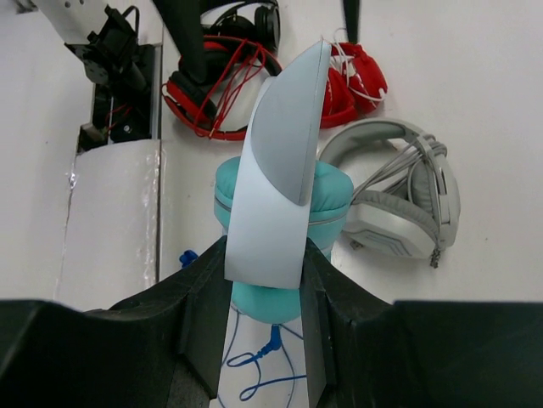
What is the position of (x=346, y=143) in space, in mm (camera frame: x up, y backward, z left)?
(83, -474, -96)

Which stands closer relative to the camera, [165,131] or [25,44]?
[165,131]

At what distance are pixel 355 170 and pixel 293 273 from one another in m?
0.403

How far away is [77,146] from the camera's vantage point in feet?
1.853

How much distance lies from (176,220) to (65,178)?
0.699 ft

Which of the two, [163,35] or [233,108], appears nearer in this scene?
[233,108]

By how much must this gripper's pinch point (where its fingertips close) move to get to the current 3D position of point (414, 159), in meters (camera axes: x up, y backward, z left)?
(0.072, -0.265, -0.175)

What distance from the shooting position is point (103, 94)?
589 mm

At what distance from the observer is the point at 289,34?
1.967ft

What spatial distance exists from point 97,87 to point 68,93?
0.056 metres

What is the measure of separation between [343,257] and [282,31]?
420 mm

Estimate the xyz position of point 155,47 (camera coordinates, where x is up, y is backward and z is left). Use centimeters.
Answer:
(28.8, -61.8, 23.1)

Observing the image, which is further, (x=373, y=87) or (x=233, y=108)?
(x=233, y=108)

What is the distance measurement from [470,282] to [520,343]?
18.49 inches

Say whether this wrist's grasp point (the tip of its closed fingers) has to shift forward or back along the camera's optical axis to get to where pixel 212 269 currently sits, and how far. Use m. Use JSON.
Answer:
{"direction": "back", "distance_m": 0.046}

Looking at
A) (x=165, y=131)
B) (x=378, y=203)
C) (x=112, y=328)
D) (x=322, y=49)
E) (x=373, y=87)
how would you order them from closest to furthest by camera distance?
1. (x=112, y=328)
2. (x=322, y=49)
3. (x=378, y=203)
4. (x=373, y=87)
5. (x=165, y=131)

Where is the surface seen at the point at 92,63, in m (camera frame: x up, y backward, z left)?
(0.196, -0.469, 0.266)

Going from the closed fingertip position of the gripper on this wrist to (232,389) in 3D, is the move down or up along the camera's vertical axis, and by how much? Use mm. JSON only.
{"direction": "down", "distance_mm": 219}

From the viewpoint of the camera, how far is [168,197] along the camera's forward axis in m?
0.515

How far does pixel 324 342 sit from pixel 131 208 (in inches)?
19.70

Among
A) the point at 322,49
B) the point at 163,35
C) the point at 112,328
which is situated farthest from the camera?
the point at 163,35

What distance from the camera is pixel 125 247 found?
492 mm

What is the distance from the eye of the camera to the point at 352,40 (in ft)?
0.562

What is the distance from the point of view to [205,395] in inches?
3.72

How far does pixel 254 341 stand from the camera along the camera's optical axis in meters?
0.435

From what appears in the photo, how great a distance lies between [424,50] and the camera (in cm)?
55.9

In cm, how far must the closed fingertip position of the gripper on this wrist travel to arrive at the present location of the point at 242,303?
7.3
